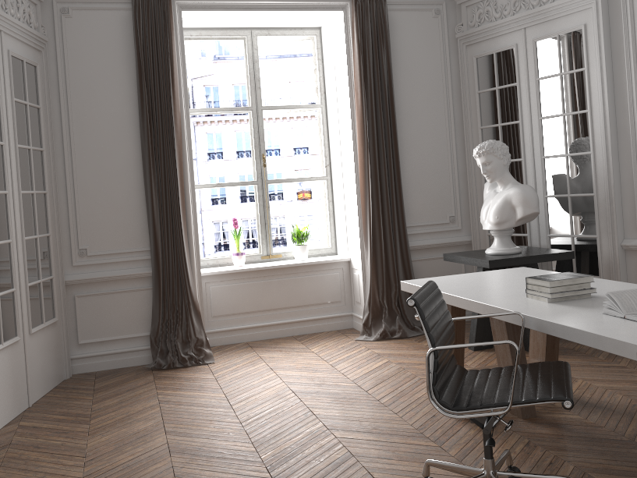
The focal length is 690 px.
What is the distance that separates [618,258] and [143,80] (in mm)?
4062

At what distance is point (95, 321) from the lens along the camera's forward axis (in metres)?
5.79

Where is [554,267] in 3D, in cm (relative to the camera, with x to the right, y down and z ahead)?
(200, 24, 588)

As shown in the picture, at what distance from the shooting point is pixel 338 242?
700cm

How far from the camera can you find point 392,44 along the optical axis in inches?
253

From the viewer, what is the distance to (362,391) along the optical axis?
15.4 ft

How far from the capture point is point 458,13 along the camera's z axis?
21.6 ft

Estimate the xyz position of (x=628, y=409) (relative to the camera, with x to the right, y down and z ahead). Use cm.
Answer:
(175, 96, 397)

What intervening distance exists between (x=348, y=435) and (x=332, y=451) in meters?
0.24

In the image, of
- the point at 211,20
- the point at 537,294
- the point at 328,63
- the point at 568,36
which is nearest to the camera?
the point at 537,294

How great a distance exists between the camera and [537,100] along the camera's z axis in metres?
5.81

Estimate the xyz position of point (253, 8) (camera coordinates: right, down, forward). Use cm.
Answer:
(-58, -206, 603)

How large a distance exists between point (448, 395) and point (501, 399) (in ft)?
0.69

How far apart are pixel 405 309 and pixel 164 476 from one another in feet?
10.9

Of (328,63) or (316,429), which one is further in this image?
(328,63)

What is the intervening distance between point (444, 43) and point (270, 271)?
2760mm

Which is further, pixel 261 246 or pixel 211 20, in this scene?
pixel 261 246

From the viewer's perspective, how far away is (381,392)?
463cm

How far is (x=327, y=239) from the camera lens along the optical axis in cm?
719

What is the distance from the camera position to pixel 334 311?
266 inches

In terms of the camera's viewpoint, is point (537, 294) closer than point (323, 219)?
Yes

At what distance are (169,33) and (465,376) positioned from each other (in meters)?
4.04

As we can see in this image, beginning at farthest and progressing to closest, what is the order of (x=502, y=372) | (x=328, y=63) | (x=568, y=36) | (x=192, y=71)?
1. (x=192, y=71)
2. (x=328, y=63)
3. (x=568, y=36)
4. (x=502, y=372)
